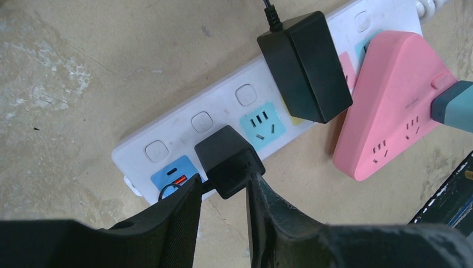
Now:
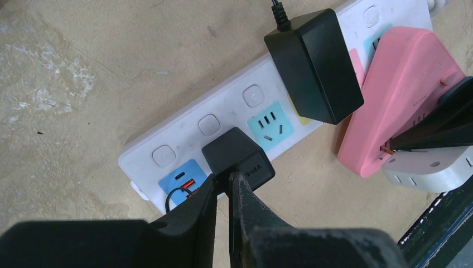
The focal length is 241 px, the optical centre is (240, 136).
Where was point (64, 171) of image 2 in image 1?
[59, 167]
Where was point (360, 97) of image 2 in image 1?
[349, 98]
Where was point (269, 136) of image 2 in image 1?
[261, 135]
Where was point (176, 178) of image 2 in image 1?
[168, 174]
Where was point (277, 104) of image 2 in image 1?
[269, 104]
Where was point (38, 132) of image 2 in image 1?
[35, 128]
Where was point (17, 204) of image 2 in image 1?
[13, 199]
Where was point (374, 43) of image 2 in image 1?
[365, 47]
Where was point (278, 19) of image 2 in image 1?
[270, 21]
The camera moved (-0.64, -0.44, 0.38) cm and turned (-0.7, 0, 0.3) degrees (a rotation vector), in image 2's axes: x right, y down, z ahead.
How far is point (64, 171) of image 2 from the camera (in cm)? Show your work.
Same point in image 1: (59, 167)
Lens distortion: small
Without the rotation = (59, 167) rotated by (0.7, 0, -0.3) degrees = (59, 165)
Disparity in y = 165 - 171 = -6 px, too small to triangulate
Depth ~ 19.3 cm
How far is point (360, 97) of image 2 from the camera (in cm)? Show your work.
Same point in image 1: (349, 98)
Lens distortion: small
Without the rotation = (349, 98) rotated by (0.7, 0, -0.3) degrees = (349, 94)
Disparity in x = 349 - 360 = -11 px
Pixels from centre = 349 - 240 = 109 px
Depth = (focal length * move right - pixels from centre * move ahead) / disparity = (241 * (-0.64) - 109 * 0.38) / (-11) = (-154.24 - 41.42) / (-11) = -195.66 / (-11) = 17.8 cm
